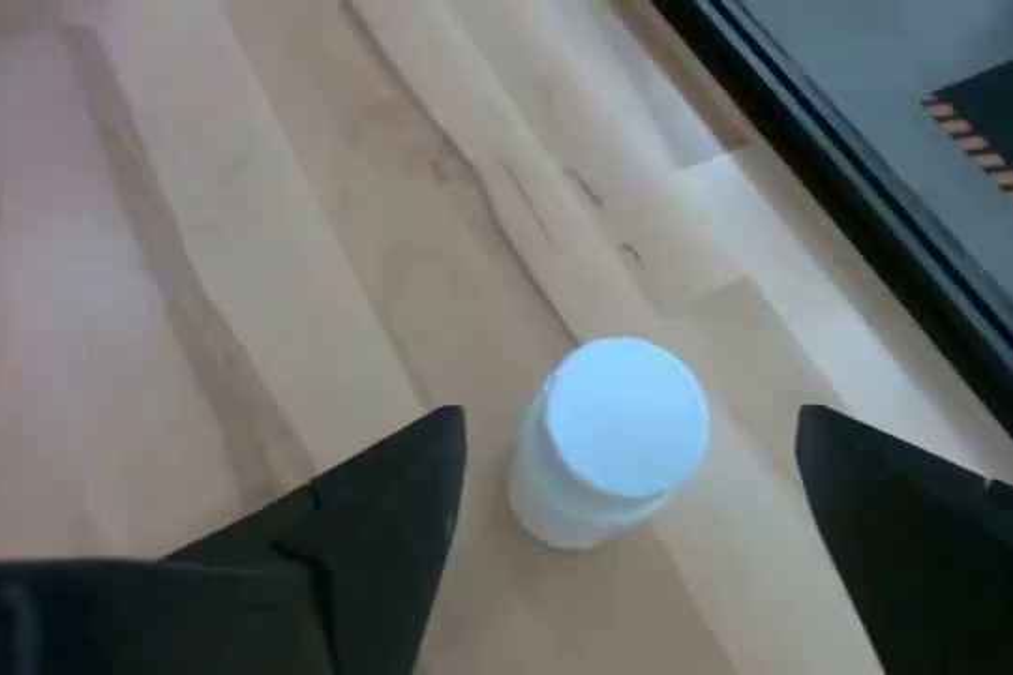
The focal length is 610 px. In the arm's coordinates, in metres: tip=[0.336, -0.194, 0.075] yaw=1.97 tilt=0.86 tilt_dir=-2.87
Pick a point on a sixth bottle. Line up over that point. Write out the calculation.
Sixth bottle: pixel (612, 430)
Where the gripper would land: (627, 468)
Offset right in the image ~ -0.003 m
Offset up in the image ~ 0.008 m
Image right, in the arm's axes = (cos(yaw), sin(yaw)) = (cos(1.97), sin(1.97)) = (-0.389, 0.921)
Image up, in the arm's axes = (-sin(yaw), cos(yaw)) = (-0.921, -0.389)
Move = offset right * image right + offset up * image up = -0.003 * (-0.389, 0.921) + 0.008 * (-0.921, -0.389) = (-0.006, -0.006) m
Target = tip + move = (0.336, -0.194) + (-0.006, -0.006) = (0.330, -0.200) m
Distance to move = sqrt((-0.006)**2 + (-0.006)**2) = 0.008 m
Lined up to begin with (within 0.02 m)? 0.008 < 0.02, so yes
